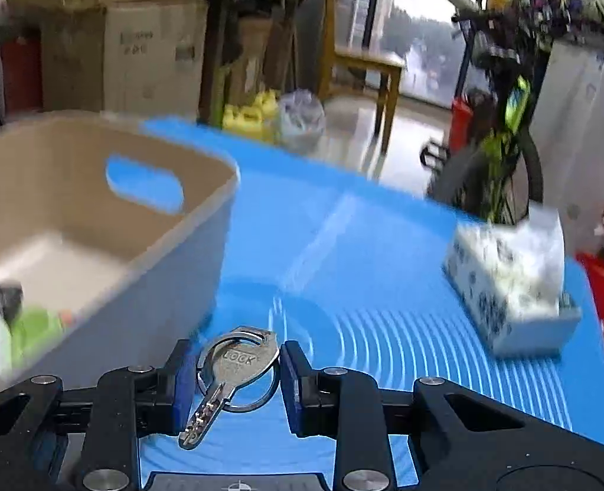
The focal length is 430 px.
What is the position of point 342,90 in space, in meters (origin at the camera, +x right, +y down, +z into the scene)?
(0.213, -0.760, 2.091)

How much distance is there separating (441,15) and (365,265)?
2.906m

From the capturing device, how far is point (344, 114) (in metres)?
2.510

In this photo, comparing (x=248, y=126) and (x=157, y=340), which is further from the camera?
(x=248, y=126)

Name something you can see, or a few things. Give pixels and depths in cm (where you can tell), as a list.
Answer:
- bicycle (496, 156)
- ring (236, 371)
- bin (6, 215): 31.0 cm

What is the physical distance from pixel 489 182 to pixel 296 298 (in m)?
0.647

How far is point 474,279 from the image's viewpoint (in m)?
0.392

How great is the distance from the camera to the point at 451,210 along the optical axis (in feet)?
2.060

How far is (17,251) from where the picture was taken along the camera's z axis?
0.330m

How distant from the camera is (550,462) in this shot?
5.8cm

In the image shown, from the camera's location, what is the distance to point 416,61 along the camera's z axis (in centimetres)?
291.9

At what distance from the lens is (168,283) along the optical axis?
0.219 m

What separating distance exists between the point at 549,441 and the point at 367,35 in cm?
320.0

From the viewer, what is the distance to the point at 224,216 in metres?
0.266

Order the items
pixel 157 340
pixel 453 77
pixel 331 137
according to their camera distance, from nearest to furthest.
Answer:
pixel 157 340 → pixel 331 137 → pixel 453 77

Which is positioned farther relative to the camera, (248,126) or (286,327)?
(248,126)

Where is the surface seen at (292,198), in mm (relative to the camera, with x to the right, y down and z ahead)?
(-11, -56, 522)

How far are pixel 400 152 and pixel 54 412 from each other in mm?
2274
